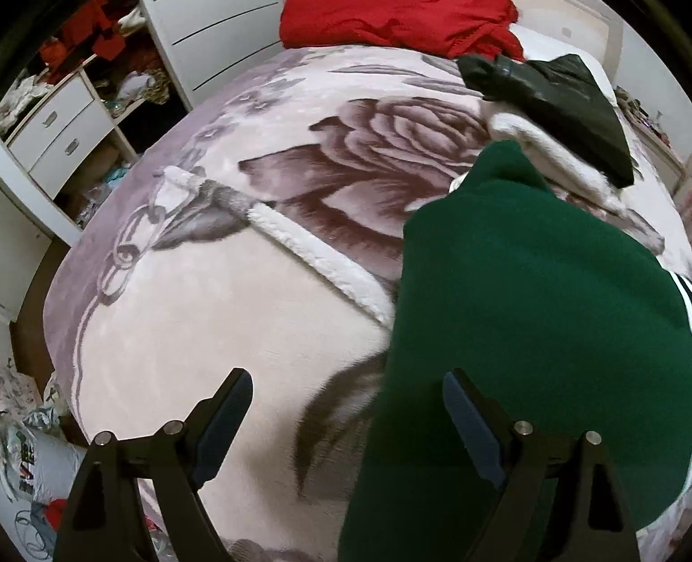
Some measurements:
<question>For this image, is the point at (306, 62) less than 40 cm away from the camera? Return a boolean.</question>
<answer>false</answer>
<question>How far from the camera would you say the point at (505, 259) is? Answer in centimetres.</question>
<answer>roughly 15.4 cm</answer>
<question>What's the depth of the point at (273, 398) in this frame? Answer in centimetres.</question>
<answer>roughly 20.6 cm</answer>
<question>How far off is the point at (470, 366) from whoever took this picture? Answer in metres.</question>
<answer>roughly 0.130 m</answer>
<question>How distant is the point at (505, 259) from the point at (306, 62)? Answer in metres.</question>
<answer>roughly 0.806 m</answer>
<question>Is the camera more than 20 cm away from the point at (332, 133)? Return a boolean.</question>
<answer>true</answer>
